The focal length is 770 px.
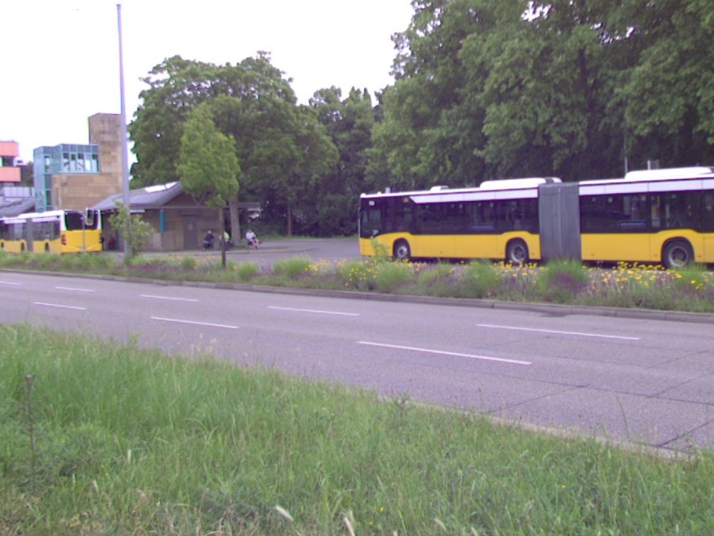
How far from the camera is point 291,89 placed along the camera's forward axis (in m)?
49.0

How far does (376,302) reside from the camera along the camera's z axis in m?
19.3

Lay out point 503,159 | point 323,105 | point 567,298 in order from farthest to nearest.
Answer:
point 323,105 > point 503,159 > point 567,298

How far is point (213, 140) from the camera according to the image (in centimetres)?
2629

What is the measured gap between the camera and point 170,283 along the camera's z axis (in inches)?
1069

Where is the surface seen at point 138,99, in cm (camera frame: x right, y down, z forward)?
(-1385, -1042, 4938)

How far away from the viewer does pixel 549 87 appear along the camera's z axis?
29.4 metres

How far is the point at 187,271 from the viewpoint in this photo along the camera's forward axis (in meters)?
29.4

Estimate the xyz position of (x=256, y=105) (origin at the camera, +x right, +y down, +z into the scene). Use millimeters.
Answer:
(-5951, -9474, 46314)

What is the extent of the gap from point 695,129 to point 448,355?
2442 cm

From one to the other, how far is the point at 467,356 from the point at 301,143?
1758 inches

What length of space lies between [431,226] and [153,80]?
2510 centimetres

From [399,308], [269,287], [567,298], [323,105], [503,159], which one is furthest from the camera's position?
[323,105]

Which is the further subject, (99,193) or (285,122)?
(99,193)

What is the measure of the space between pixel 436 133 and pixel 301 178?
42.0 m

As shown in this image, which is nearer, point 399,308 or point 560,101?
point 399,308

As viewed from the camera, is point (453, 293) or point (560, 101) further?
point (560, 101)

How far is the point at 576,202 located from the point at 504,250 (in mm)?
3459

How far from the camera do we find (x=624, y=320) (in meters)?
14.1

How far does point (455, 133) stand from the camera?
113 feet

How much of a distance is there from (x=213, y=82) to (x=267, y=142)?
4.86 meters

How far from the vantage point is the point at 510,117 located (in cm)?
2929

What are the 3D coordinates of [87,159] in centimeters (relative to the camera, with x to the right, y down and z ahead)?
(-2334, -921, 6822)
